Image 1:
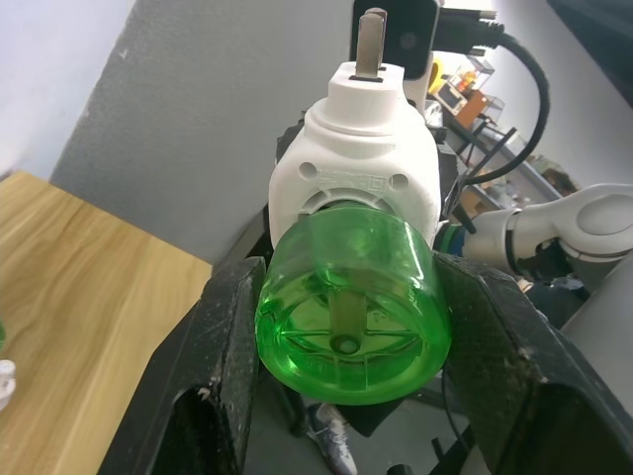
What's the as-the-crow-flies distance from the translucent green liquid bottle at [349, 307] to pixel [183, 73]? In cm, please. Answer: 71.9 cm
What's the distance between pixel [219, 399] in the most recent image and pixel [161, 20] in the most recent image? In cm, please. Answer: 72.1 cm
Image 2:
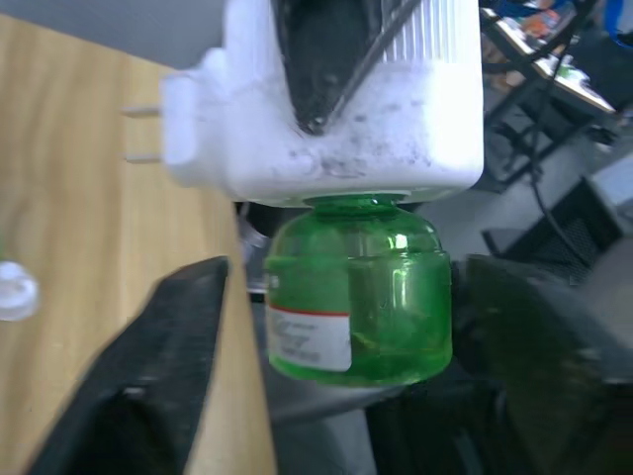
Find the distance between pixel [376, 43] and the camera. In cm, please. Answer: 5.8 cm
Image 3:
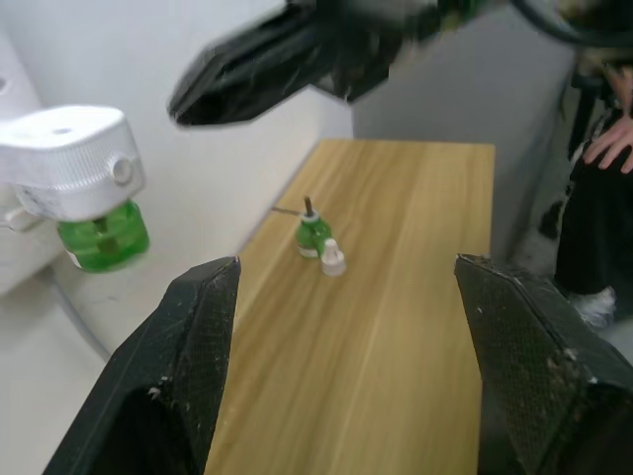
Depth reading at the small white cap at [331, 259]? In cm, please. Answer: 45.1 cm
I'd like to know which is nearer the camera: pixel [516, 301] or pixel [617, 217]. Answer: pixel [516, 301]
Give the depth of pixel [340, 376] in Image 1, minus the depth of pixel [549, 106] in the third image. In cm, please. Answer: -81.1 cm
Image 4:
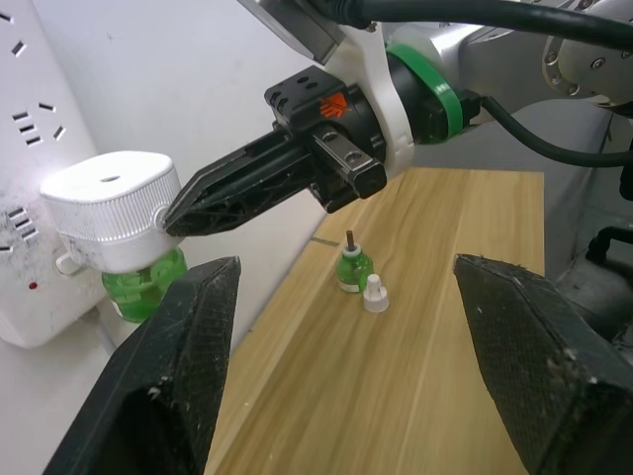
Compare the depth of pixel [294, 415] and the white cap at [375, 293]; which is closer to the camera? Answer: pixel [294, 415]
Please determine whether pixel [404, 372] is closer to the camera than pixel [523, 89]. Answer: nope
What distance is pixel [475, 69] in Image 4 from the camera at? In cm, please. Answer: 18.8 cm
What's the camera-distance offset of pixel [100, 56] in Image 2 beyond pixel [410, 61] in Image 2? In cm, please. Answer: 37.4 cm
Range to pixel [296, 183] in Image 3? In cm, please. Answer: 63.0 cm
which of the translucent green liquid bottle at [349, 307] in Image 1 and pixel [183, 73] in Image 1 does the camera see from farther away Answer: pixel [183, 73] in Image 1
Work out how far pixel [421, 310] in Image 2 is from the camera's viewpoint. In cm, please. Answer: 8.2 cm
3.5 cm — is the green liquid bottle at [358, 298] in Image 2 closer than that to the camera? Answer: nope
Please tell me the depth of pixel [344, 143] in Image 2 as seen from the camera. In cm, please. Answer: 6.8 cm
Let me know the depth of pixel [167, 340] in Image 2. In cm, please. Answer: 6.2 cm
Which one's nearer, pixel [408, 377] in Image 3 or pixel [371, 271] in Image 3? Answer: pixel [408, 377] in Image 3
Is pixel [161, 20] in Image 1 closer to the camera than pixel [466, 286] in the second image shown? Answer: nope
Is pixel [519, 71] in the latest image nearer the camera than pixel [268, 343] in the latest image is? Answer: yep
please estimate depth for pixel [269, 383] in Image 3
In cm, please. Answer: 35.8 cm
